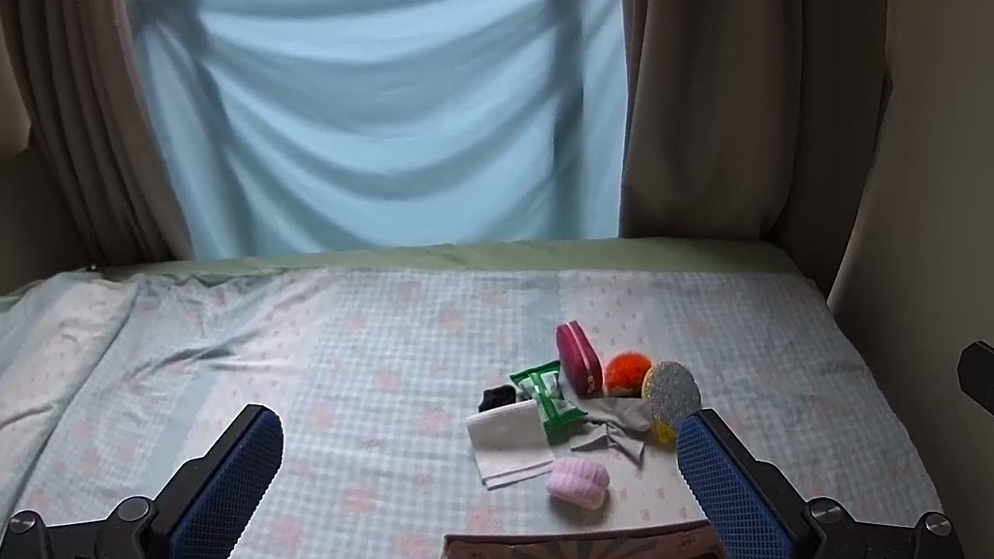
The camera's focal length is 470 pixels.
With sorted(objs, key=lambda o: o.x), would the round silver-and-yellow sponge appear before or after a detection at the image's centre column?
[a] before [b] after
[b] after

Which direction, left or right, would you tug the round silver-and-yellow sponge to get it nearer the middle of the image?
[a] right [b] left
[b] left

